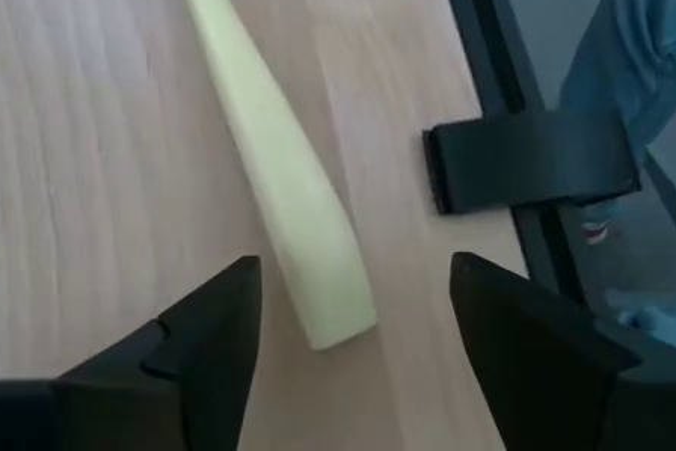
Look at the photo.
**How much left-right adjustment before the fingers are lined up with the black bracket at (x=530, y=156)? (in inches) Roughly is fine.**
Right by 2 in.

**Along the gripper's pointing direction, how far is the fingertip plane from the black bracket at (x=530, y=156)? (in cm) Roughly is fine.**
Approx. 3 cm.

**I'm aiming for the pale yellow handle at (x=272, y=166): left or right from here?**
Left.

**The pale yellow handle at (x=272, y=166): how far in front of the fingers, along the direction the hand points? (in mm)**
Approx. 26 mm.

